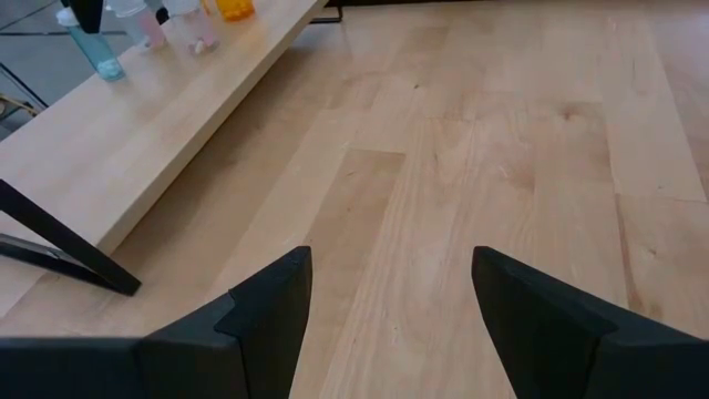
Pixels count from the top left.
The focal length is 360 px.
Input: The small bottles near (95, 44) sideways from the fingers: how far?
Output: Left by 25.0 cm
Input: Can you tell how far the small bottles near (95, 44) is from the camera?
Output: ~32.5 cm
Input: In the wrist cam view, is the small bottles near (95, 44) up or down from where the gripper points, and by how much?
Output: Up by 8.1 cm
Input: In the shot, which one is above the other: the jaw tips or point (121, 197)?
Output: Point (121, 197)
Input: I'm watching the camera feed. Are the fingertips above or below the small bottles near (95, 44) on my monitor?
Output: Below
